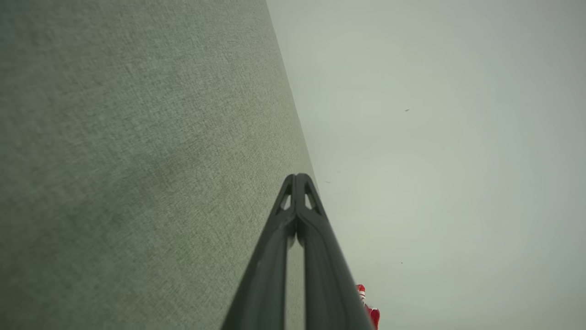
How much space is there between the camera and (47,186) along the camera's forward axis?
8.7 centimetres
